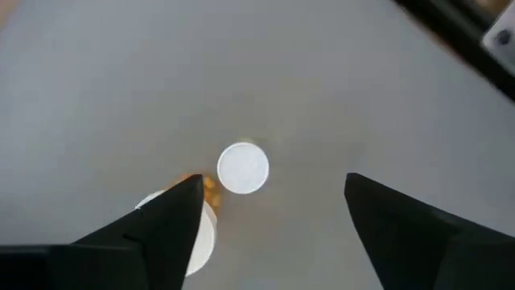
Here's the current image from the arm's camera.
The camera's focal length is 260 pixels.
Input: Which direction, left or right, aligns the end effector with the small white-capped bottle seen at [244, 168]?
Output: left
